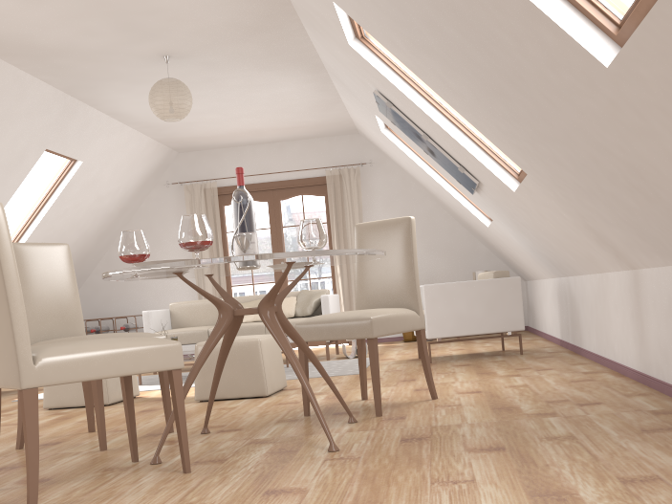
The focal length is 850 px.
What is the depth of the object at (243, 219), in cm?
364.2
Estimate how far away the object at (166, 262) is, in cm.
336.7
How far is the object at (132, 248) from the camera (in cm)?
365.1
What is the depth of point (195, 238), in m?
3.192
